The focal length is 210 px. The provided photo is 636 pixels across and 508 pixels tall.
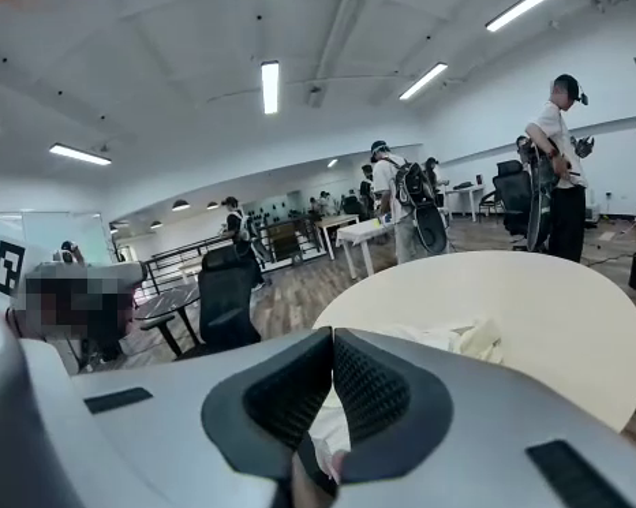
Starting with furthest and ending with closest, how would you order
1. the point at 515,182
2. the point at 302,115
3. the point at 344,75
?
the point at 302,115
the point at 344,75
the point at 515,182

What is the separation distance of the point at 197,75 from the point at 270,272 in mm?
4625

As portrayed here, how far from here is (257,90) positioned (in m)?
2.841

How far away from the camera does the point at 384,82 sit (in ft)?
13.051

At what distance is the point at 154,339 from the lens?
9.045 feet

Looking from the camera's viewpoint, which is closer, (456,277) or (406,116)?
(456,277)

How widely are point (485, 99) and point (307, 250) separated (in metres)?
6.219

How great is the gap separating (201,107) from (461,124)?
667.7 centimetres

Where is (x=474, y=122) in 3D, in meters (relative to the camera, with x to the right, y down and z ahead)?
(4.012, -3.279, 3.776)

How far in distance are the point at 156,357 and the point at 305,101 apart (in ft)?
20.085

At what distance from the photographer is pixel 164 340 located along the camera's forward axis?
105.18 inches

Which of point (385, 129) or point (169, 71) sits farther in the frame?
point (385, 129)

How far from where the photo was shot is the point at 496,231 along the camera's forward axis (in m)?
3.537

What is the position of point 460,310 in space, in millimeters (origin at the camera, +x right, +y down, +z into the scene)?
(475, 202, 601)

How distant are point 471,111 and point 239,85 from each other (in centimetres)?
564.1

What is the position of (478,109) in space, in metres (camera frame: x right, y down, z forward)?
(3.969, -3.457, 3.478)

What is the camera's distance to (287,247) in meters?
6.053

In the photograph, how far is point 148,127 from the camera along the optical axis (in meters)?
3.622

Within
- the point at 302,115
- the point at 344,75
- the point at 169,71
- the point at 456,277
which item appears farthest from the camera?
the point at 302,115

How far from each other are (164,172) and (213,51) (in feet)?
10.924

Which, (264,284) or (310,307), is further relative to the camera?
(264,284)

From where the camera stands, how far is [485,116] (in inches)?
134.19

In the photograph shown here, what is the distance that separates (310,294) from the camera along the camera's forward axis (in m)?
3.340
